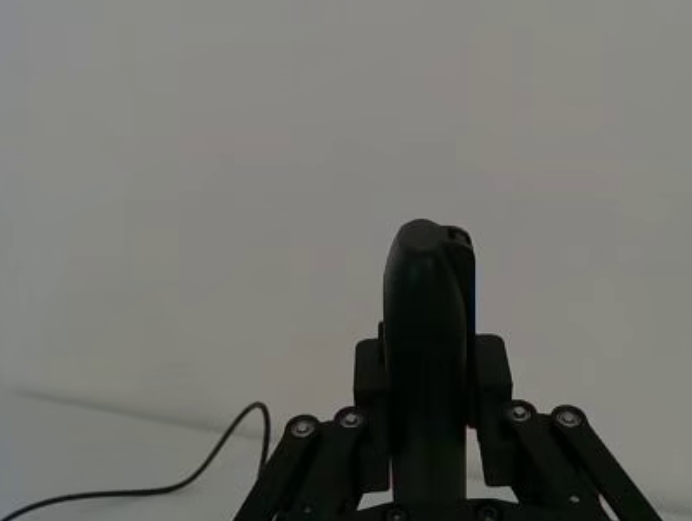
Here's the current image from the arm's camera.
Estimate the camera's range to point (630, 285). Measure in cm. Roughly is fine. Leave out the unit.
48
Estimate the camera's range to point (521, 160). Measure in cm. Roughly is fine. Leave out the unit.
49
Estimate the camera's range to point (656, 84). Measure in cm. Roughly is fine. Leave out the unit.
43
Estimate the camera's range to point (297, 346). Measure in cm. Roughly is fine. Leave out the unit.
65
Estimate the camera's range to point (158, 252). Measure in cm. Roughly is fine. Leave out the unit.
68
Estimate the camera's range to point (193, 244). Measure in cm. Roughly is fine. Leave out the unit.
66
